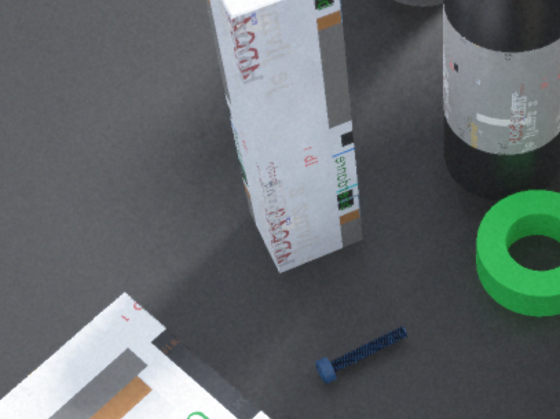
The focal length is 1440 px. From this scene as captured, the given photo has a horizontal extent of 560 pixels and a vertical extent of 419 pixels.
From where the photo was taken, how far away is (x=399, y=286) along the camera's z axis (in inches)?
27.00

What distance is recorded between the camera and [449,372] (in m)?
0.658

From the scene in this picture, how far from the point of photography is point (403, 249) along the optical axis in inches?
27.44

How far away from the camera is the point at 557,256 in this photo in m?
0.686

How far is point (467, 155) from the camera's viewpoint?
688 mm

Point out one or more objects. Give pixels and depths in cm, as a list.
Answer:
- box (285,87): 58.5 cm
- bolt (358,355): 65.9 cm

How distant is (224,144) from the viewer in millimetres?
742
